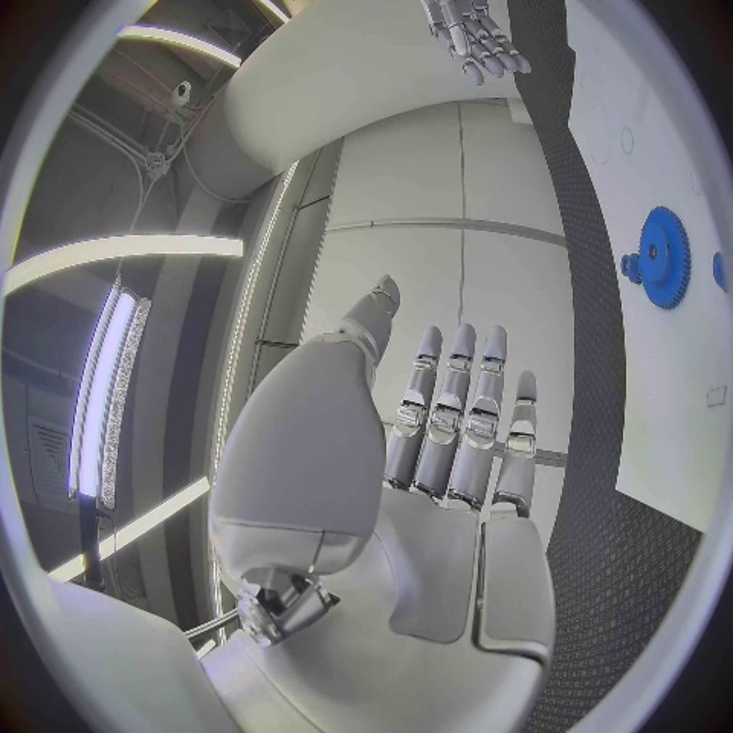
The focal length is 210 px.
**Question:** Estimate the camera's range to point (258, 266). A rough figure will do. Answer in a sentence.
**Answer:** I'd say 1.6 m.

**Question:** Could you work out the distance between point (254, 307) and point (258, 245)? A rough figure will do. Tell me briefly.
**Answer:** About 0.4 m apart.

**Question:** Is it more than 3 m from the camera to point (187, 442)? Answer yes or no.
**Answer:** no

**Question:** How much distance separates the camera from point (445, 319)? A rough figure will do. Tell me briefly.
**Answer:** Estimated at 0.9 m.

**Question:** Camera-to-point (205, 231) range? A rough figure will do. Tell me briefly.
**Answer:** Around 1.3 m.

